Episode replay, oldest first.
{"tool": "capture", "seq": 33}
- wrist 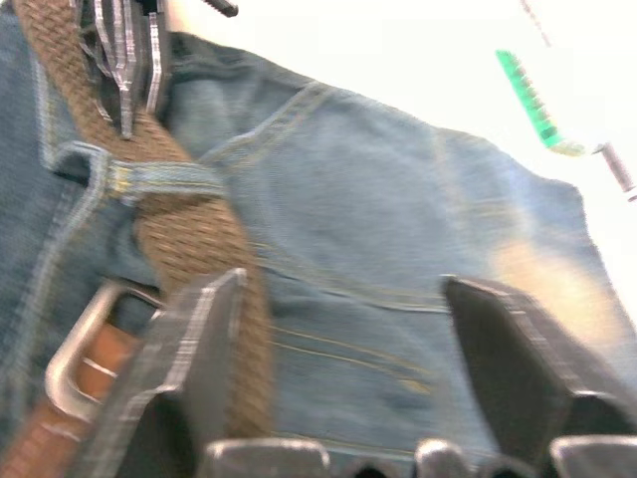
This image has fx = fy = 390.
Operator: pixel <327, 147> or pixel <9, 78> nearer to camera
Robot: pixel <9, 78>
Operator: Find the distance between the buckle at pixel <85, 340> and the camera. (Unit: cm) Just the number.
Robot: 11.6
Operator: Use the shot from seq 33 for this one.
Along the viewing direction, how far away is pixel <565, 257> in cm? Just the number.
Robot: 33.2
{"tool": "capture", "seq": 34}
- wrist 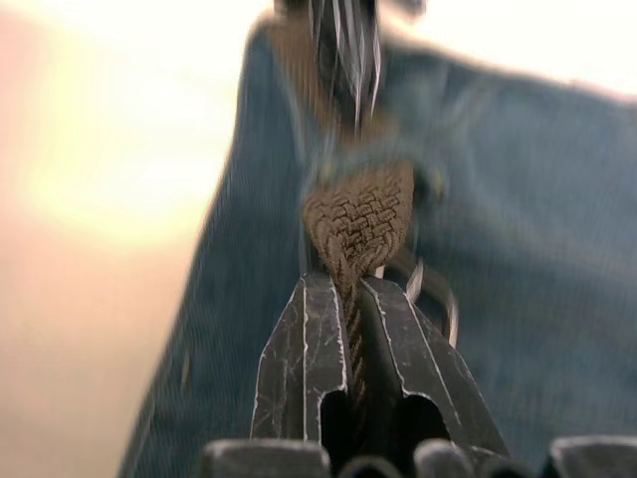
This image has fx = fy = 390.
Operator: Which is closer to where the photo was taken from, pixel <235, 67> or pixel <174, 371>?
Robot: pixel <174, 371>
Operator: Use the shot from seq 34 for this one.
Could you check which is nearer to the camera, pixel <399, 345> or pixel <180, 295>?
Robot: pixel <399, 345>
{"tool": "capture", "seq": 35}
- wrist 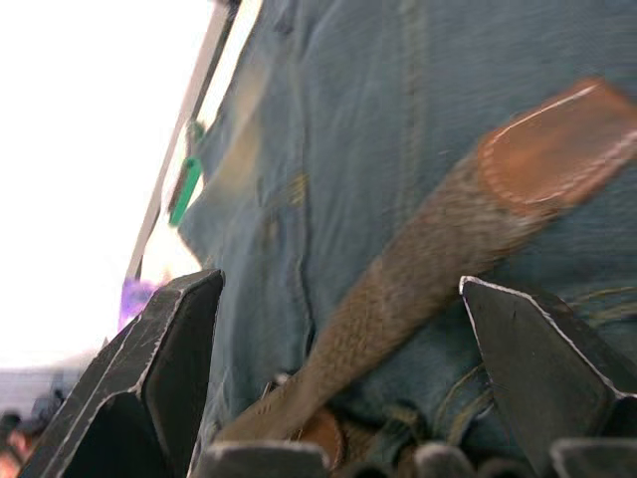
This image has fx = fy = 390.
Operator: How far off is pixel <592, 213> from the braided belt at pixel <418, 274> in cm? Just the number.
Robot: 4.8
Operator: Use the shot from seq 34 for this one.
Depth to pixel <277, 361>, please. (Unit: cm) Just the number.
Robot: 6.3
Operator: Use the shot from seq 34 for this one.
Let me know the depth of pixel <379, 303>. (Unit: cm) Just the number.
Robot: 7.3
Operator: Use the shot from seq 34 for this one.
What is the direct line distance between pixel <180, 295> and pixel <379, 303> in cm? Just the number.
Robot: 8.9
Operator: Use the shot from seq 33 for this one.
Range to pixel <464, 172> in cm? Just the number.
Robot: 30.0
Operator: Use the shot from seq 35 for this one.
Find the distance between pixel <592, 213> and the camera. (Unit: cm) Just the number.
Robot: 9.1
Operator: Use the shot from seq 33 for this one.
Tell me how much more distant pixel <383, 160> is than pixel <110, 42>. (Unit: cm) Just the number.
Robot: 10.2
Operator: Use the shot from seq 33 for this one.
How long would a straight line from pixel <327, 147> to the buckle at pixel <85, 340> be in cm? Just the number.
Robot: 16.0
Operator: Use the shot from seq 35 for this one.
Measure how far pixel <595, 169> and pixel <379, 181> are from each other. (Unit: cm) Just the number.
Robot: 10.0
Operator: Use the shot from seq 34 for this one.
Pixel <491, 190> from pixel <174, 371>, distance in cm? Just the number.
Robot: 16.1
